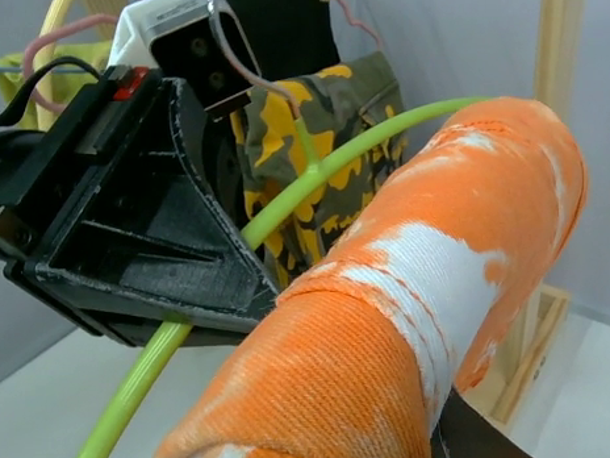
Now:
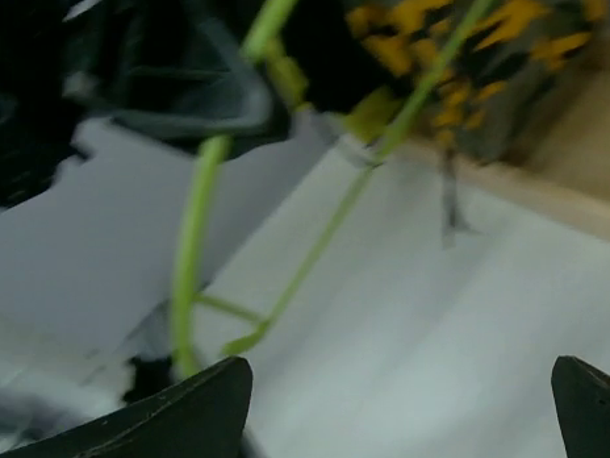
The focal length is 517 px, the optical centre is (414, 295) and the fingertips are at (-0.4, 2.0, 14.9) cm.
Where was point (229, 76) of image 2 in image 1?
[234, 269]
